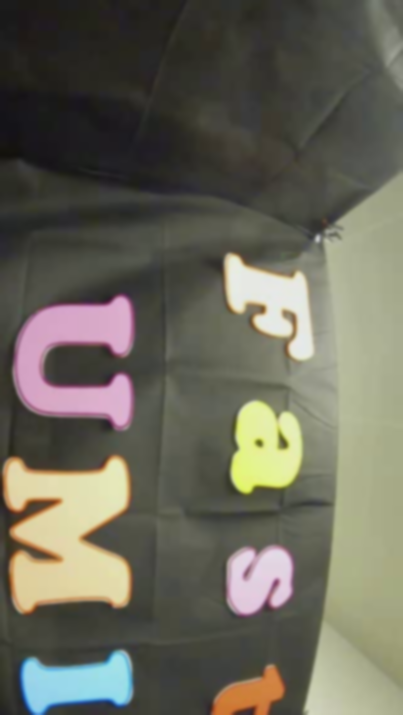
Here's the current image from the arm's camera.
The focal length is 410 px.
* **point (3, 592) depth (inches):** 23.1
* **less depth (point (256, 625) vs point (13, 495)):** point (13, 495)
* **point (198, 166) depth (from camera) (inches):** 34.6
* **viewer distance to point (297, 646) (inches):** 35.9
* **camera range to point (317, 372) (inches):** 43.5
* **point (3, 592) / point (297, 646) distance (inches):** 36.1
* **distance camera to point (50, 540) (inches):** 26.0
